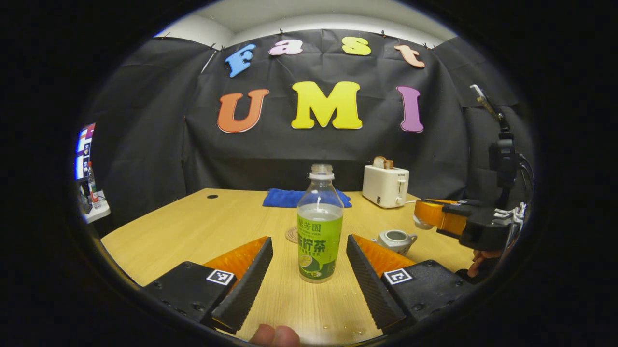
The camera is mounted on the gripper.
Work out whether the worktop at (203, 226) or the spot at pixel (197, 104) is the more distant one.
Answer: the spot at pixel (197, 104)
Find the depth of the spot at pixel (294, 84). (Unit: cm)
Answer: 64.6 centimetres
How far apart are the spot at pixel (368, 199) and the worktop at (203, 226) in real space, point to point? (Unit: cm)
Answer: 60.0 centimetres
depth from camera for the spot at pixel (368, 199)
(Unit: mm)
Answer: 595 millimetres
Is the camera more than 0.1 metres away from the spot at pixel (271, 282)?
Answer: yes
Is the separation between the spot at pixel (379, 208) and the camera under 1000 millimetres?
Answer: yes
